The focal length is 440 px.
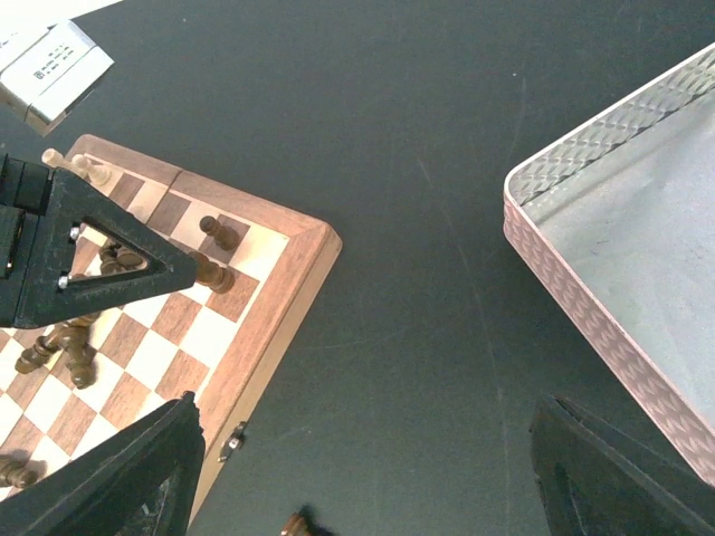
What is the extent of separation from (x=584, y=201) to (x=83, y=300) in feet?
0.876

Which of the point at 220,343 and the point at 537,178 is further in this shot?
the point at 220,343

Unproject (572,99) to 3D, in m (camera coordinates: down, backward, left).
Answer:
(-0.111, -0.283, -0.143)

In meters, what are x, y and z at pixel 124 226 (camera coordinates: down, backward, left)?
(-0.020, -0.200, 0.105)

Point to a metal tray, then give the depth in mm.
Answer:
(603, 128), 234 mm

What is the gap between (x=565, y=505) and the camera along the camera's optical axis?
0.262ft

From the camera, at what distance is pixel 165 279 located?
0.219m

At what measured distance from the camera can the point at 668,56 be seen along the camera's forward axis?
0.273 metres

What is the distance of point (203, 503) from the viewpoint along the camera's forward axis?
0.261 metres

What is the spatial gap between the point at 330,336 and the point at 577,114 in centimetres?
21.2

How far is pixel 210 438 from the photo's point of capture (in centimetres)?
24.9

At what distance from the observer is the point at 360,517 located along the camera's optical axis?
0.231 m

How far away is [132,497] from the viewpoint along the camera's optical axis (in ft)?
0.223

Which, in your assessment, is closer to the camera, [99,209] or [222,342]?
[99,209]

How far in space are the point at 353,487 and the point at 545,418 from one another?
0.180 meters

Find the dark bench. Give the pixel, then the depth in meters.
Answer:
[425, 223], 0.283 meters

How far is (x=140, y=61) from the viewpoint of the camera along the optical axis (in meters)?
0.460

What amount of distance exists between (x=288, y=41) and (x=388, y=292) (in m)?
0.264

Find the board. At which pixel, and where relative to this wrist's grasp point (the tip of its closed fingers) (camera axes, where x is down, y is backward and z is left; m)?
(285, 286), offset (-0.023, -0.174, 0.044)

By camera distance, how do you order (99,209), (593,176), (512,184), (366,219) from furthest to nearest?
(366,219), (593,176), (512,184), (99,209)
